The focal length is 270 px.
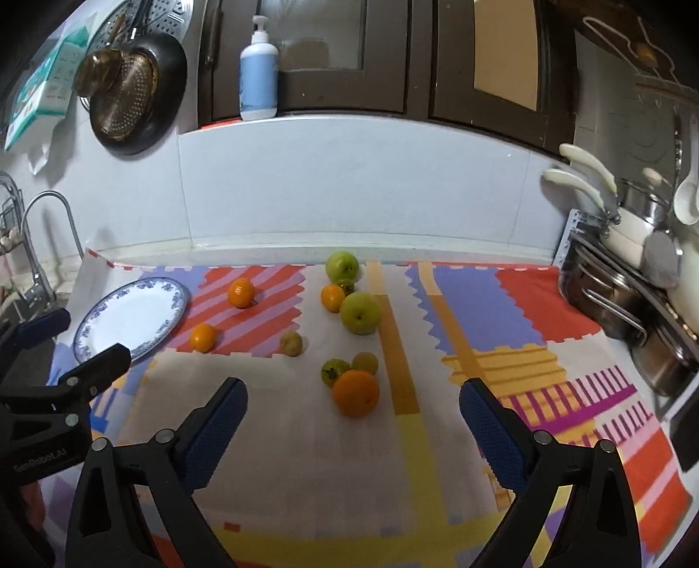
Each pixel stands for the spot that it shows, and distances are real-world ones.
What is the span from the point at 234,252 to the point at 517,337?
1.498 ft

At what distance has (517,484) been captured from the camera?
5.5cm

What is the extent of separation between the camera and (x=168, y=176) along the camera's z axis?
337 mm

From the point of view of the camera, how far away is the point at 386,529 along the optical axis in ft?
0.472

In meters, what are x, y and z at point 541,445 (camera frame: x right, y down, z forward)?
(0.057, 0.044, 0.058)

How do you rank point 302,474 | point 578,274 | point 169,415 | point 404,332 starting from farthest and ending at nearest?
point 578,274
point 404,332
point 169,415
point 302,474

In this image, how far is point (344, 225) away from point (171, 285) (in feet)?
1.000

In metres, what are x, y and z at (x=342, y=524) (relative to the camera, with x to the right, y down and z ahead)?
(-0.008, 0.164, 0.147)

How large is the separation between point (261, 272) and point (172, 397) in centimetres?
24.7

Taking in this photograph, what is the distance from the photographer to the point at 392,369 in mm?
279

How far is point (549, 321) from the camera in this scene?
35.3 cm

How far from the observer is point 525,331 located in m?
0.334

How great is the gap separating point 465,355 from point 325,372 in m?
0.169

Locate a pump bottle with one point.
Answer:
(259,70)

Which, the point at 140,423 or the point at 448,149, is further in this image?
the point at 448,149

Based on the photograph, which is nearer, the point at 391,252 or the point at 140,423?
the point at 140,423

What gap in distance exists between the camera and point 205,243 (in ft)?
1.364

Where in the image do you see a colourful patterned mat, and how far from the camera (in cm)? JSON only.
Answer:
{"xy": [437, 437], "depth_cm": 21.3}

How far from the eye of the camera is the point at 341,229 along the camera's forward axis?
423mm

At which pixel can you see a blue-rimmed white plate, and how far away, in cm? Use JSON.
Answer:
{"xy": [131, 319], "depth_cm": 30.7}
